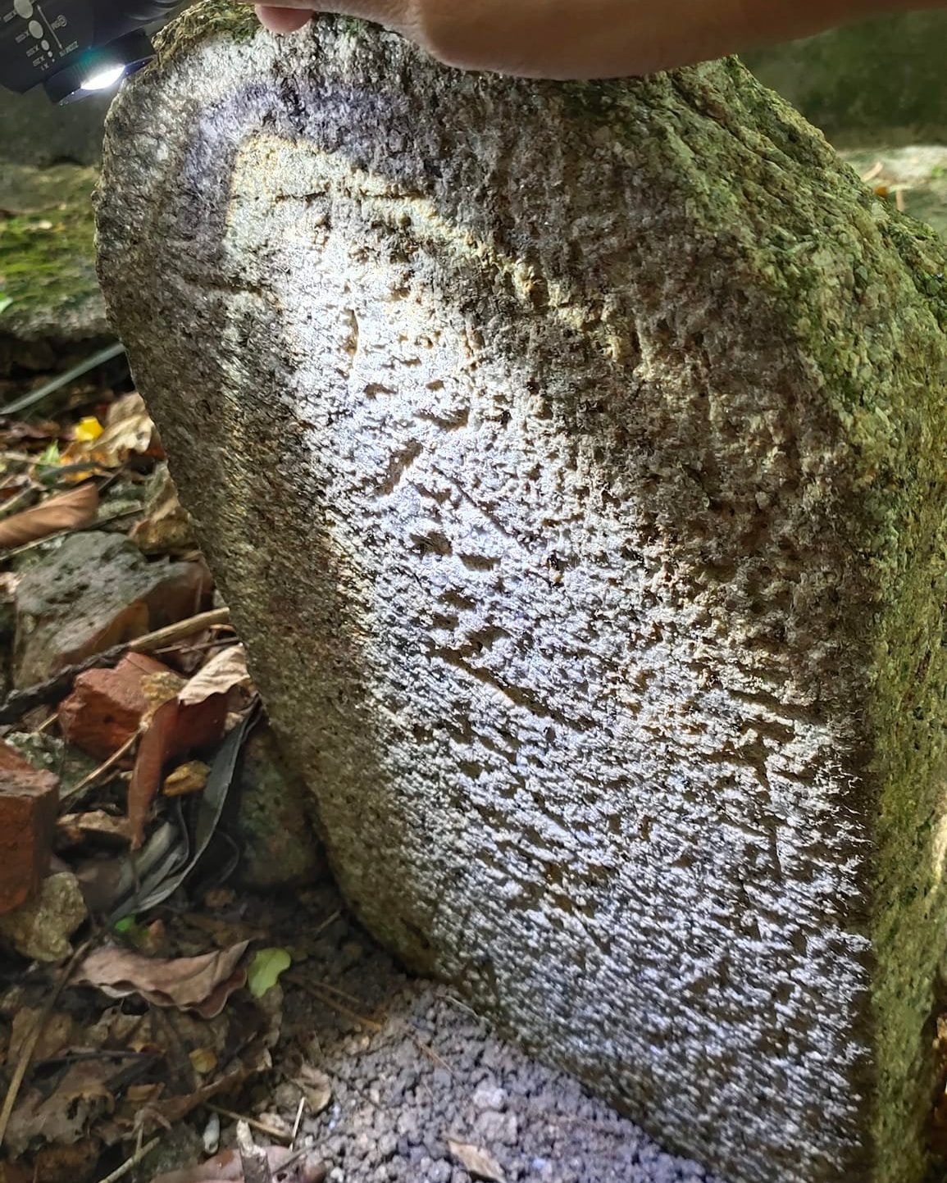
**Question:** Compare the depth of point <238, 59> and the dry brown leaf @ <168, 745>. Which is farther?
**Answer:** the dry brown leaf @ <168, 745>

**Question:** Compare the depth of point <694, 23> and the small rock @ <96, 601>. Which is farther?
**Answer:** the small rock @ <96, 601>

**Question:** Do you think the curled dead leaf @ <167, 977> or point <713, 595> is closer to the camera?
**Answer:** point <713, 595>

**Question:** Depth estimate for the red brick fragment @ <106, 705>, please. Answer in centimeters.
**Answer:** 88.2 centimeters

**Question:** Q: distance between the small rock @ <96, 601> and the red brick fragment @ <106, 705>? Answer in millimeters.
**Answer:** 82 millimeters

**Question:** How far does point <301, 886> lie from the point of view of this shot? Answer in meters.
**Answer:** 0.892 meters

